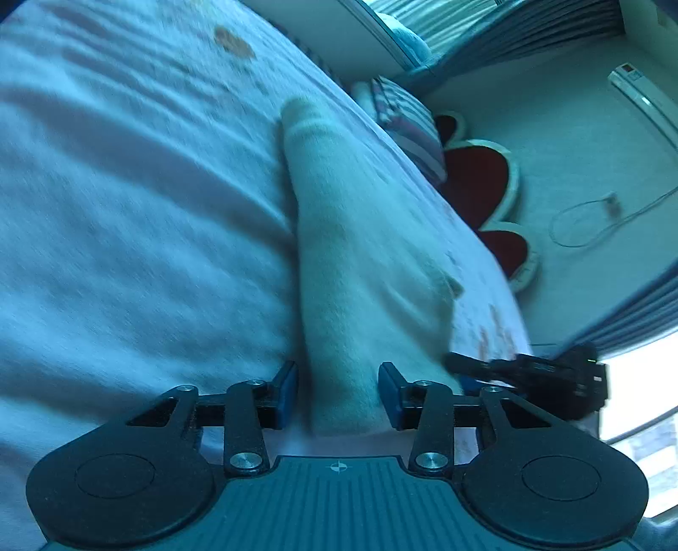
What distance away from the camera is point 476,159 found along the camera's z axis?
1766 millimetres

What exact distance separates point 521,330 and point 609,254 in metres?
0.821

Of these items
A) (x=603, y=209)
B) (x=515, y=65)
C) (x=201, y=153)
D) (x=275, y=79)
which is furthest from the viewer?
(x=515, y=65)

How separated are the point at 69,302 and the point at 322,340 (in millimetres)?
107

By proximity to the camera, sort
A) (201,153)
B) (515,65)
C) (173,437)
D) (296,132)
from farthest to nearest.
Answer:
1. (515,65)
2. (296,132)
3. (201,153)
4. (173,437)

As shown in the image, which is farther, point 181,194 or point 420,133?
point 420,133

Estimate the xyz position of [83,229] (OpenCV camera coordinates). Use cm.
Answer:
(-10.3, -2.6, 9.5)

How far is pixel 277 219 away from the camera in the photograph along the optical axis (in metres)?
0.197

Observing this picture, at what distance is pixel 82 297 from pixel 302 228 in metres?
0.125

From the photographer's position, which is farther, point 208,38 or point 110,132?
point 208,38

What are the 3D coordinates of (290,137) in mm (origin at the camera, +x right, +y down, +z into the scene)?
(-36, -117, 217)

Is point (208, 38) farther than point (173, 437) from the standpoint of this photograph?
Yes

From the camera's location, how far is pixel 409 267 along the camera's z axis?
0.222 m

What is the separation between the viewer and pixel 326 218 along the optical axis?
0.180 m

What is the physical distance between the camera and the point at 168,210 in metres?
0.134

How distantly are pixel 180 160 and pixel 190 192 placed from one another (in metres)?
0.022

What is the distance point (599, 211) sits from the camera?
1.244 m

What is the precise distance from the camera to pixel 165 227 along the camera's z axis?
130mm

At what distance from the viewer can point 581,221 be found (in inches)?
51.79

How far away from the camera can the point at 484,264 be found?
877 millimetres

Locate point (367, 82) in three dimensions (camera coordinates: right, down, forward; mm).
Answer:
(183, -1341, 1692)

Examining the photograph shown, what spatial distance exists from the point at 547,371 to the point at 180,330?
290 mm

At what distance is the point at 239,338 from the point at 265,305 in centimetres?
2.7
